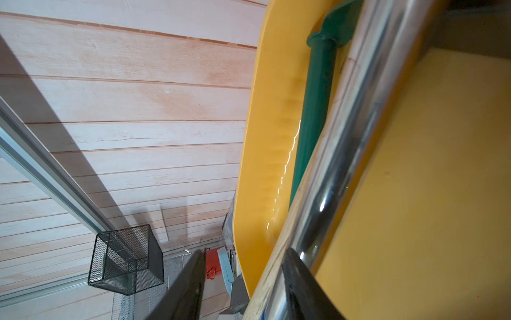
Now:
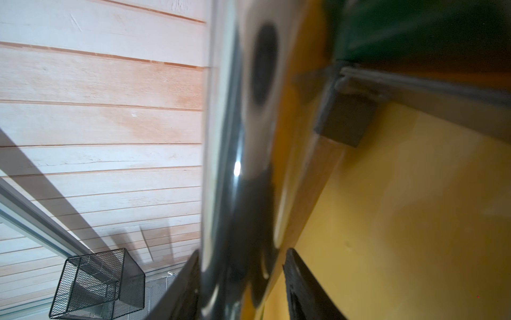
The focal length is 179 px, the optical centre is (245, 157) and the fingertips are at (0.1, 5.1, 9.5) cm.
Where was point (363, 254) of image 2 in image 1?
[403, 176]
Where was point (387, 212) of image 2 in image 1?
[425, 137]
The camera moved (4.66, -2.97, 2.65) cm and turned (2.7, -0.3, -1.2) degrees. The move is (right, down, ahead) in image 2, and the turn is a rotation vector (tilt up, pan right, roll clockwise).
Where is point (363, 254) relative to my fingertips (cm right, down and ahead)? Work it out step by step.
In image 1: (403, 176)
Lens distortion: small
Without the rotation = (403, 176) rotated by (-2.7, 0.3, 1.2) degrees = (405, 188)
Parallax in y = 188 - 254 = -66 px
Pixels from centre = 188 - 157 = 31 px
Depth = (focal length · move down - pixels from centre · move ahead) / parallax = (179 · (-2.97) - 31 · 2.65) / (-66) = (-531.63 - 82.15) / (-66) = -613.78 / (-66) = 9.3 cm
Right of the camera ≈ 6.2 cm
Down from the camera ≈ 4.7 cm
From the fingertips = (right, down, depth) - fingertips = (6.2, 4.7, 9.3) - (0.1, 5.1, 9.5) = (6.1, -0.4, -0.2) cm
Between the fingers? no
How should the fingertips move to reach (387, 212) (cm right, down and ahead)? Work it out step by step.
In image 1: (425, 137)
Lens distortion: small, but non-square pixels can throw off triangulation
Depth ≈ 8.7 cm
Right of the camera ≈ 6.9 cm
Down from the camera ≈ 2.5 cm
From the fingertips = (right, down, depth) - fingertips = (6.9, 2.5, 8.7) - (0.1, 5.1, 9.5) = (6.8, -2.6, -0.8) cm
Between the fingers? no
